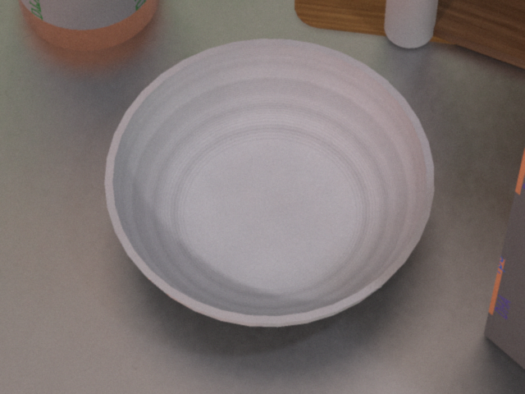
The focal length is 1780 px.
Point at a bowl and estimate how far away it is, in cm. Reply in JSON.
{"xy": [269, 181], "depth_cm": 69.7}
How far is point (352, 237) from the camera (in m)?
0.68
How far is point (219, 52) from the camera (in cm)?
69.2
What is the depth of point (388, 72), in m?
0.73
